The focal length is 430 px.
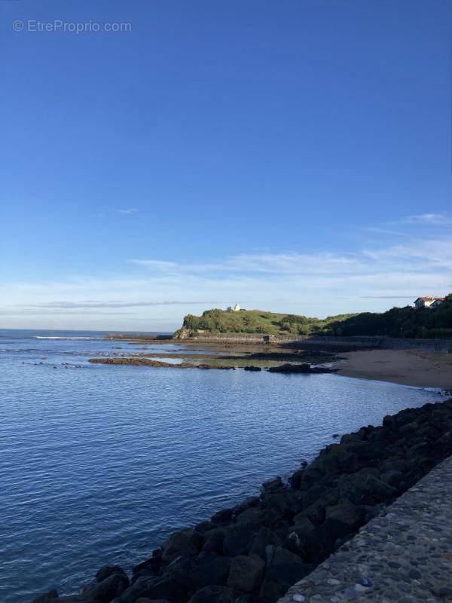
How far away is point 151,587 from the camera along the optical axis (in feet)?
25.0

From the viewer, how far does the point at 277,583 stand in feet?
23.1

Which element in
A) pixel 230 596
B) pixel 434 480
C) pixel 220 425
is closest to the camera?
pixel 230 596

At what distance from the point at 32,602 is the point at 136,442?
12171 mm

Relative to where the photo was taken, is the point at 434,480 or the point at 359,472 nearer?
the point at 434,480

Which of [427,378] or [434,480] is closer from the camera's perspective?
[434,480]

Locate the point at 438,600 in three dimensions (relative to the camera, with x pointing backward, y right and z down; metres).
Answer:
(-5.93, 2.90, 4.09)

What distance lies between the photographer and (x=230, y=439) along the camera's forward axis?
21.1m

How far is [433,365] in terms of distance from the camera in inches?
2133

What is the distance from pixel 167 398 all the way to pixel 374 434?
18970mm

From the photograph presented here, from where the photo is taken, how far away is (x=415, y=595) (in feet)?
19.9

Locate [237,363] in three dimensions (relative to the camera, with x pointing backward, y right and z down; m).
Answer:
(-73.50, 1.98, 10.55)

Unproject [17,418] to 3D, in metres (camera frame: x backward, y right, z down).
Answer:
(-25.25, -12.15, 6.83)

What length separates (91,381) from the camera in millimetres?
45188

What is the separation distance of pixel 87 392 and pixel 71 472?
22220mm

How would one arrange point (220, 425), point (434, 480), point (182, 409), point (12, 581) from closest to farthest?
point (12, 581), point (434, 480), point (220, 425), point (182, 409)

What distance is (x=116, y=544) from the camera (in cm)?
1104

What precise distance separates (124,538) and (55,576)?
2024 mm

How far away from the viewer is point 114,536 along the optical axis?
11.4 meters

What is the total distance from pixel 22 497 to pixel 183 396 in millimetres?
22229

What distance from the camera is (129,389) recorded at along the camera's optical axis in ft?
130

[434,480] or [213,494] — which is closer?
[434,480]

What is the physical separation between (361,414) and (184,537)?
2120cm
